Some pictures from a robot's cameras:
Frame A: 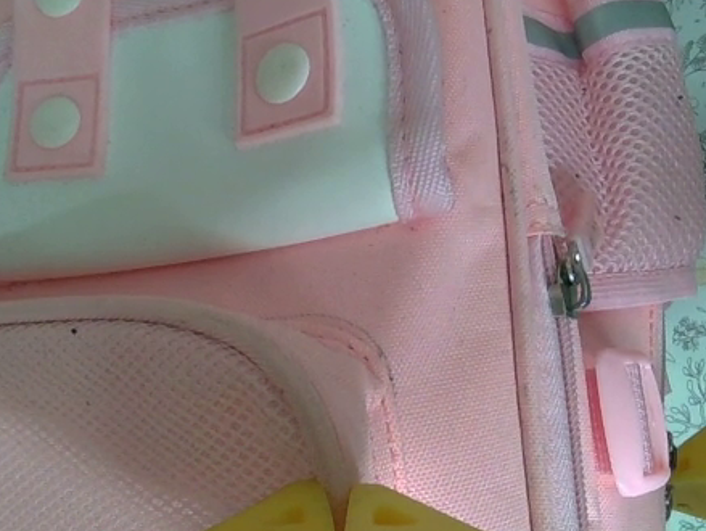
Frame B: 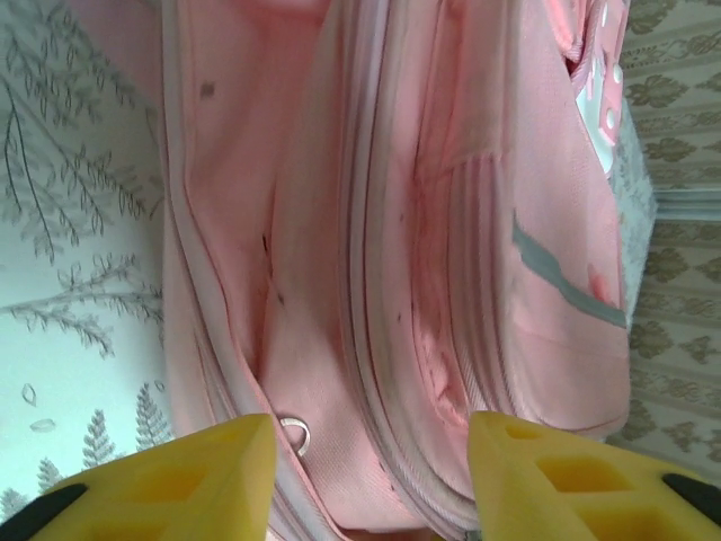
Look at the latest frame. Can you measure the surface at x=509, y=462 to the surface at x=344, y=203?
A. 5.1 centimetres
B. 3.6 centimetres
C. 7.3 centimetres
C

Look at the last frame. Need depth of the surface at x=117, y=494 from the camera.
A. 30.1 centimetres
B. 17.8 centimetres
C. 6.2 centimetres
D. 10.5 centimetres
C

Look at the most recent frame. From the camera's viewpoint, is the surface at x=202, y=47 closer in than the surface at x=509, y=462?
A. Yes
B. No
B

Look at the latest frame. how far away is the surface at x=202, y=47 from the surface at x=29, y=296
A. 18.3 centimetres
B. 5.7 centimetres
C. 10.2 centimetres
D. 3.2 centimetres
C

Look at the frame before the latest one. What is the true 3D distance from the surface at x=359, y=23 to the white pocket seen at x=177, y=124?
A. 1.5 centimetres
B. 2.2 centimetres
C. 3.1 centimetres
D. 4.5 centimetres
D

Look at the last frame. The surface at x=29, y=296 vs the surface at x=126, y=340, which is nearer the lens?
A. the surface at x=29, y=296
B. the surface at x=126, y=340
A

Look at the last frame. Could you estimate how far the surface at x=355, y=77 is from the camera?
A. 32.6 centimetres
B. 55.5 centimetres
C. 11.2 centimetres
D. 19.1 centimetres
C

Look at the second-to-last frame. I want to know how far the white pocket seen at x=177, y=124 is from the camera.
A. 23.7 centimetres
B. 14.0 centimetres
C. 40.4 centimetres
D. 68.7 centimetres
B

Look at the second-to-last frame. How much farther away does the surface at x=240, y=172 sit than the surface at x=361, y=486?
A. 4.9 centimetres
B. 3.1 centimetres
A

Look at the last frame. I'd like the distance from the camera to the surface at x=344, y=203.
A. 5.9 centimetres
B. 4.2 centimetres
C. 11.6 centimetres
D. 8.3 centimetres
C

